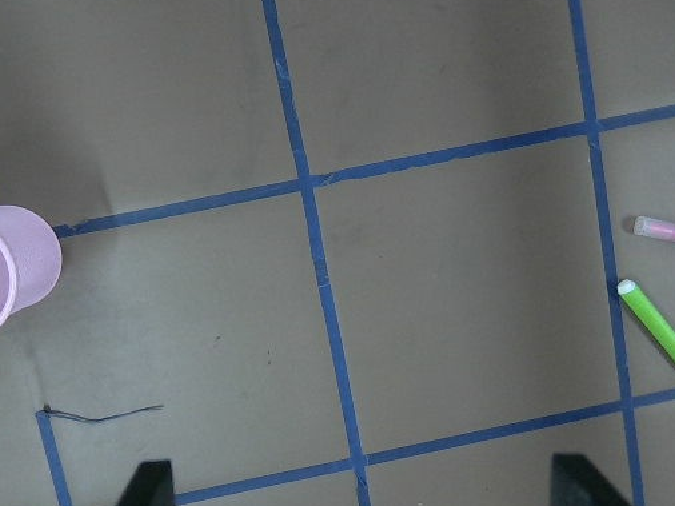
Query: Estimate how far the green pen at x=631, y=293 sits to the left or right of the gripper tips. A rough figure will do. Use a full sentence.
Result: The off-center distance of the green pen at x=631, y=293 from the gripper centerline is 251 mm to the right.
Query: Estimate the gripper-frame move that brings the fingertips to the pink pen at x=651, y=227. A rough figure will do. Use a full sentence.
Result: To land the fingertips on the pink pen at x=651, y=227, translate the gripper 268 mm to the right, 34 mm up and 360 mm forward.
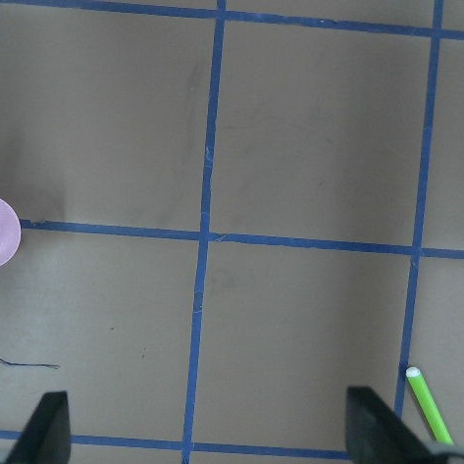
Query: Estimate how far the green pen at x=414, y=375 sits to the left or right of the gripper tips. A rough figure will do. Use a full sentence.
Result: The off-center distance of the green pen at x=414, y=375 from the gripper centerline is 258 mm to the right.
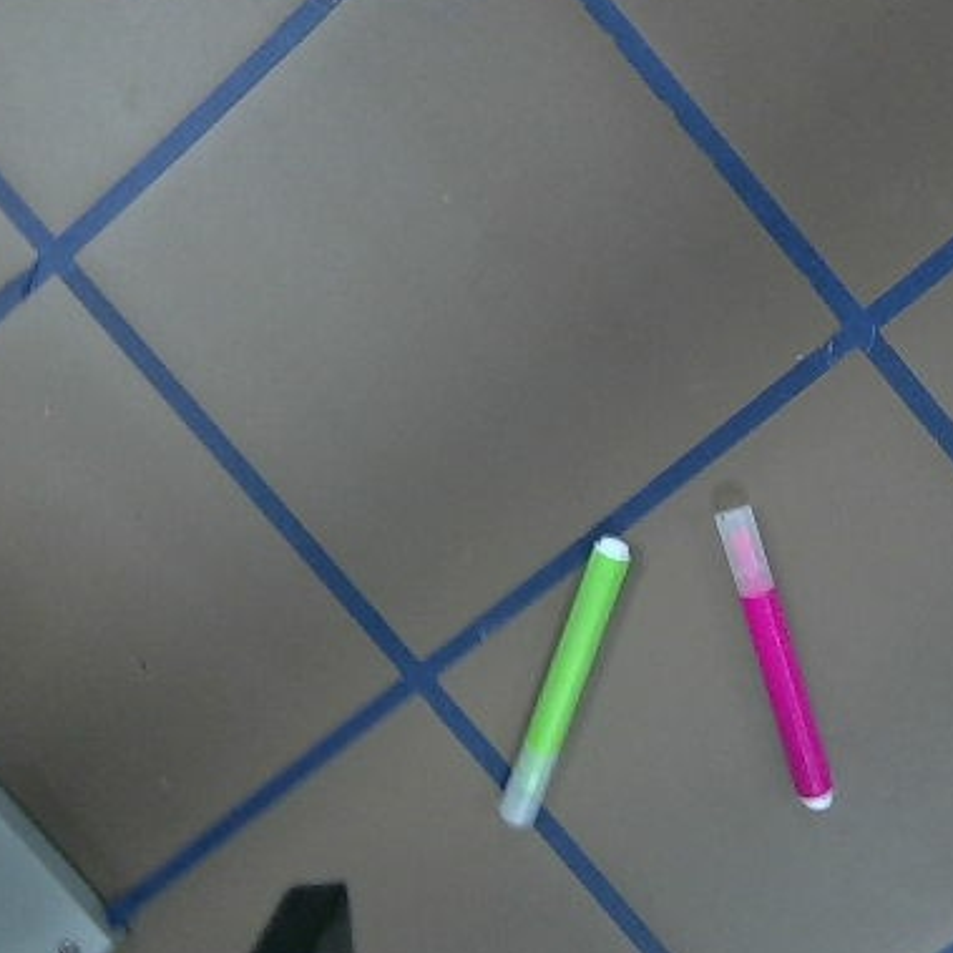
Query: Estimate how far the green pen at x=612, y=559 sits to the left or right of the gripper tips. A rough figure will do. Use a full sentence.
Result: The off-center distance of the green pen at x=612, y=559 from the gripper centerline is 13 mm to the left.
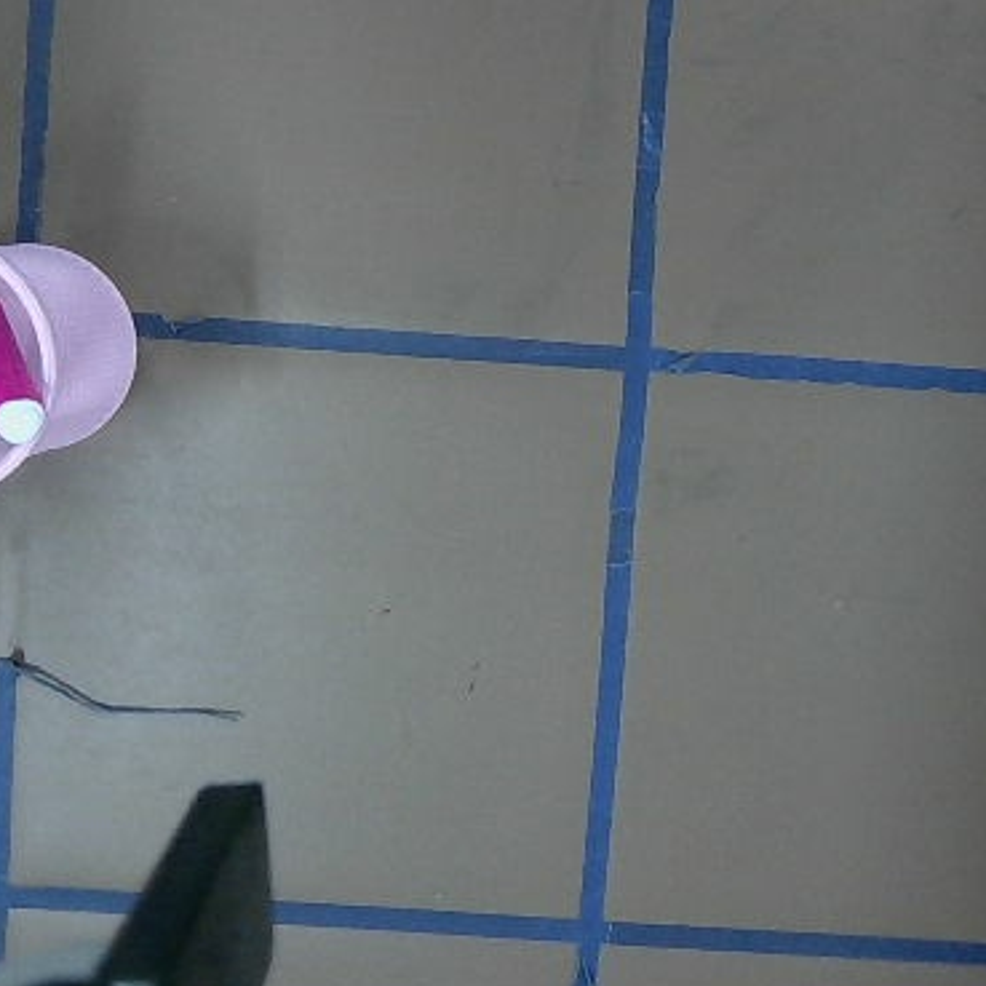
Query: Estimate how far the pink pen at x=9, y=386 sits to the left or right of the gripper tips. A rough figure will do. Use a full sentence.
Result: The off-center distance of the pink pen at x=9, y=386 from the gripper centerline is 184 mm to the left.
